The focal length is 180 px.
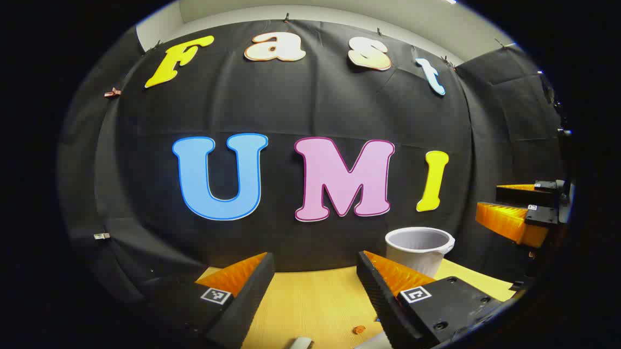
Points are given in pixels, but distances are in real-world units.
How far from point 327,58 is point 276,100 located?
29.7cm

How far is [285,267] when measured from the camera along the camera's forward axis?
55.3cm

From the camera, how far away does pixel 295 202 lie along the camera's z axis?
526mm

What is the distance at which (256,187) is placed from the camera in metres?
0.495

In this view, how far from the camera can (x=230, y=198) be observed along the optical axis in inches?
19.01

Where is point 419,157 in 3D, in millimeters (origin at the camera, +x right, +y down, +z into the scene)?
(430, -78, 589)

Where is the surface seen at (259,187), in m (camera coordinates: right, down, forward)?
(-0.151, 0.045, 0.500)

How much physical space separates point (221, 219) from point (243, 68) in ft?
1.917

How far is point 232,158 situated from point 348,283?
0.617 meters

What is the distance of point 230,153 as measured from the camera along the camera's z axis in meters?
0.476

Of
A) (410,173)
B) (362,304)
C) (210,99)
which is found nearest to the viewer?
(362,304)

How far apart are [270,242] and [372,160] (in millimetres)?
459

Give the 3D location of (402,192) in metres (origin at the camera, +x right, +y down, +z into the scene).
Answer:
(0.345, 0.077, 0.585)

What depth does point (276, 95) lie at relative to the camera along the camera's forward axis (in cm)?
49.4

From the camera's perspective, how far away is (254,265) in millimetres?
110

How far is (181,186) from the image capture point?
1.464 feet

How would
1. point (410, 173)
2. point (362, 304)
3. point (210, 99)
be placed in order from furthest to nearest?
point (410, 173)
point (210, 99)
point (362, 304)

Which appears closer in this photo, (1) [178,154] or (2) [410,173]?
(1) [178,154]

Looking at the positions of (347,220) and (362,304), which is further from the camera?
(347,220)

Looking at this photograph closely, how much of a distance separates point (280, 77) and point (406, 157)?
1.830 feet

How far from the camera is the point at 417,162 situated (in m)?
0.589

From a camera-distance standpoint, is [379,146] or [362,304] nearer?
[362,304]

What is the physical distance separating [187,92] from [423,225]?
1097mm
